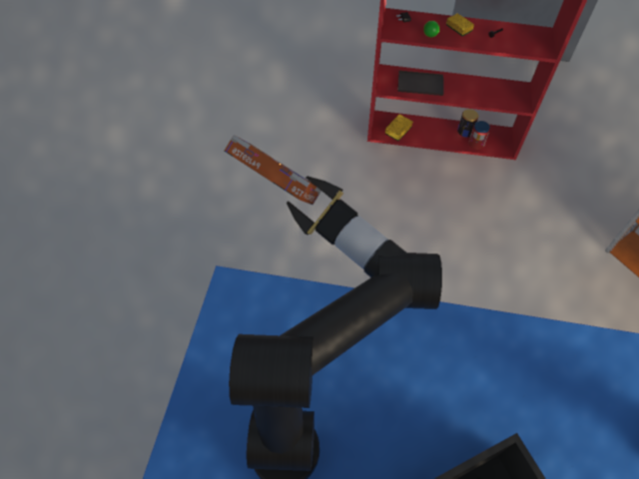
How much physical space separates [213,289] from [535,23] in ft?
7.26

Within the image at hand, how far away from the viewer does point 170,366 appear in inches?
73.51

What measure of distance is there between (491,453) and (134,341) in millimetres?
1371

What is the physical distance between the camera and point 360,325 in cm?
83.7

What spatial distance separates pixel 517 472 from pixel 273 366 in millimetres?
551

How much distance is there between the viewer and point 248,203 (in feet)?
7.35

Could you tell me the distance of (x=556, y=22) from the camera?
77.30 inches

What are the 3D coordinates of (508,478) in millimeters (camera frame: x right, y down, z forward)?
(361, 457, 1006)

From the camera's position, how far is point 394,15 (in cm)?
204.1

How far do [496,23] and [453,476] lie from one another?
1.72m

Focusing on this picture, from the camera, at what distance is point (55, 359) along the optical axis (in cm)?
188.8

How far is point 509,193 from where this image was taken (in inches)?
88.97

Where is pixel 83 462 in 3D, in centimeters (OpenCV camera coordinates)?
(-72.2, 68.6, 170.6)

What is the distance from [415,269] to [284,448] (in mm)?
369

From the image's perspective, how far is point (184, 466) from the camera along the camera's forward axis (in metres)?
1.03

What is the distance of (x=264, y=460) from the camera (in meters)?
0.91

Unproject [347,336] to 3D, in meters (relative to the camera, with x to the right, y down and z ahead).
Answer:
(0.044, 0.149, 0.820)
